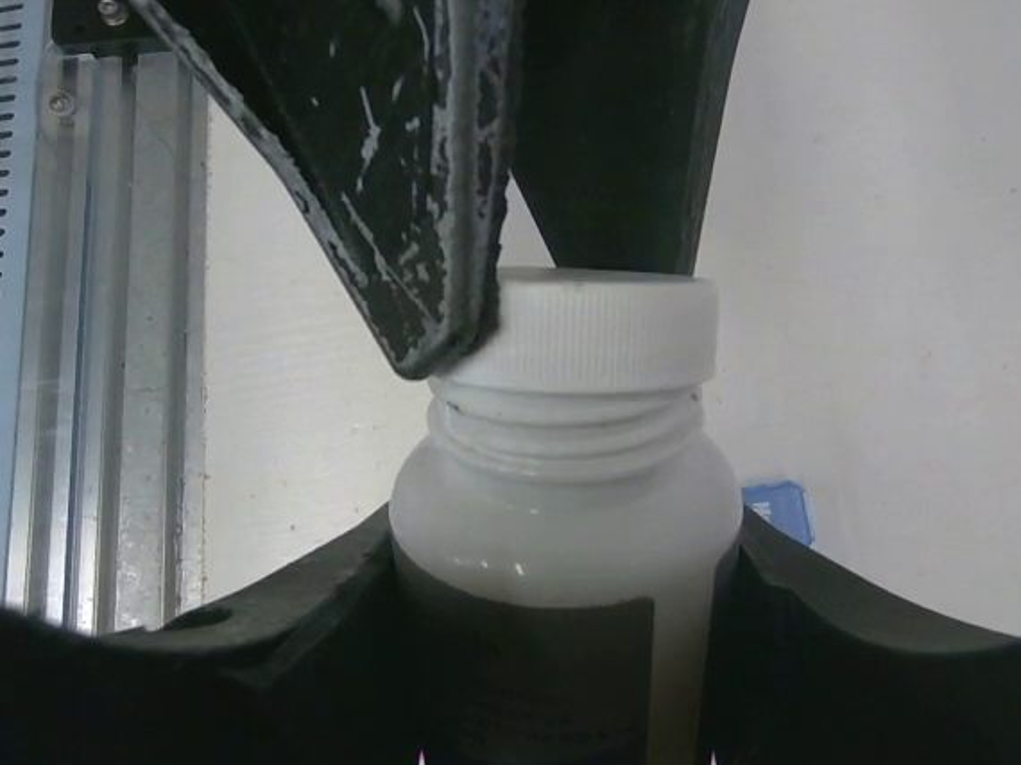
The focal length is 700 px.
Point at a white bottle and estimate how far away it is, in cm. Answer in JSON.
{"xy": [566, 500], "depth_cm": 8.2}
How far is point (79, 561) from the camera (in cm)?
30.9
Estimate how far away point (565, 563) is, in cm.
8.2
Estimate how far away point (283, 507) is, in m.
0.31
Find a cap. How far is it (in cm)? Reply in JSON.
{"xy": [583, 330], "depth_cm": 7.6}
